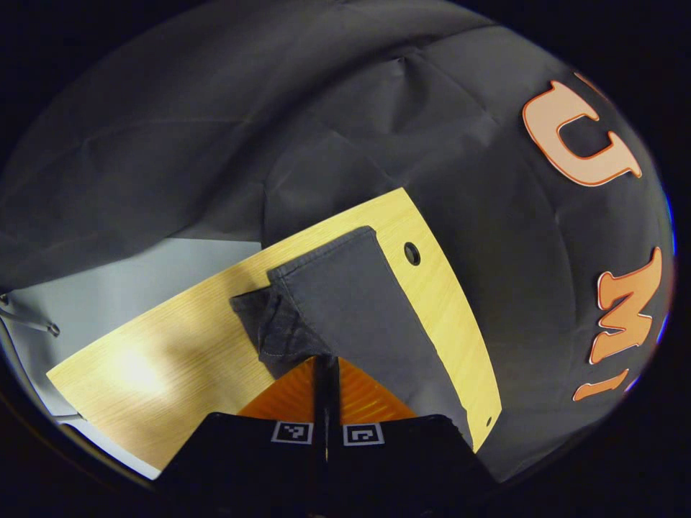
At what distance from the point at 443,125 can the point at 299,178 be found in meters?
0.456

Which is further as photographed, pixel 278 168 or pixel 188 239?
pixel 188 239

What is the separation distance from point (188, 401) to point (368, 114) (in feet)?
2.351

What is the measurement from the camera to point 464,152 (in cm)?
43.1

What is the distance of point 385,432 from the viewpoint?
59 millimetres

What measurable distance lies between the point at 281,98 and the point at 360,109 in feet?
0.647

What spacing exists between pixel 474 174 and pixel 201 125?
61.5 centimetres

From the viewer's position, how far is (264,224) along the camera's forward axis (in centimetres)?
91.7

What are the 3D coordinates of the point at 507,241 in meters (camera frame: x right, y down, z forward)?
(0.398, -0.053, 0.465)

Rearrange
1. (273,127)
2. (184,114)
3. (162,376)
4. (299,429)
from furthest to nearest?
(273,127)
(184,114)
(162,376)
(299,429)

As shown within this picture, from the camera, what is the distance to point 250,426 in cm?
5.7

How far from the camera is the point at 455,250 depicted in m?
0.578

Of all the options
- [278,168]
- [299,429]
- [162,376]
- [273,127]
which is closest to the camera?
[299,429]

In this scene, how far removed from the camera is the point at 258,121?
41.8cm

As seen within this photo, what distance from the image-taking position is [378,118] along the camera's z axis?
47.6 cm

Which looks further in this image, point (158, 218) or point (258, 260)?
point (158, 218)

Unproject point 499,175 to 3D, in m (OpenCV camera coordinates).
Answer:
(0.354, -0.215, 0.406)

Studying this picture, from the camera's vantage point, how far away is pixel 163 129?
0.918ft

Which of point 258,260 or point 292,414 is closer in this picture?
point 292,414

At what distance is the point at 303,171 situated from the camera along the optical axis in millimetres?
649

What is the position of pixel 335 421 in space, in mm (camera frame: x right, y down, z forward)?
(-3, 74, 71)

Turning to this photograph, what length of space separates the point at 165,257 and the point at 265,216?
1.739 ft

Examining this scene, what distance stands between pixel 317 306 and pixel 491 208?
467 millimetres
